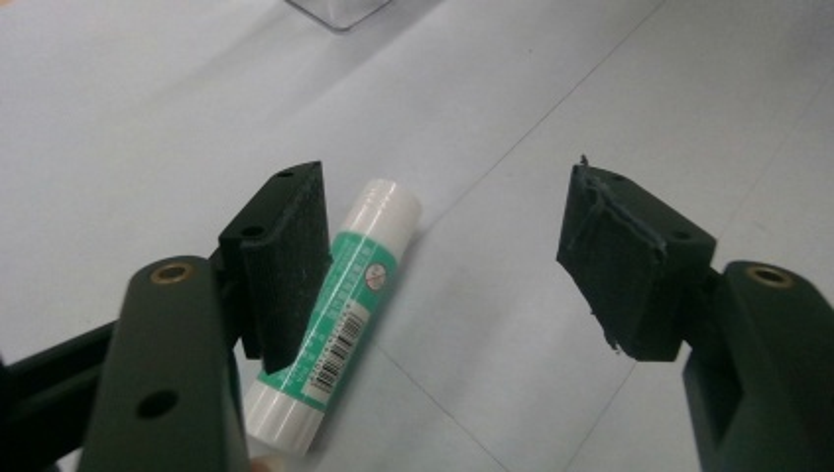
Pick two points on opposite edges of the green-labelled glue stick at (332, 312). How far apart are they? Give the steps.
Physical size ≈ 9.5 cm
Endpoints: (268, 440), (398, 185)
Size in pixels = √((398 − 268)² + (440 − 185)²) = 286 px
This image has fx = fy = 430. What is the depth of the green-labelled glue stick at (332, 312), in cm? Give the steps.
Distance from the camera = focal length × physical size / size in pixels = 430 × 9.5 / 286 = 14.3 cm
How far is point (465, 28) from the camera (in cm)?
24.1
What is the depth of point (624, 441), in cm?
14.2
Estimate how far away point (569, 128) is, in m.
0.205
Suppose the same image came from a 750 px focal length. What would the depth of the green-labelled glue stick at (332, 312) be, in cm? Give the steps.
Distance from the camera = focal length × physical size / size in pixels = 750 × 9.5 / 286 = 24.9 cm
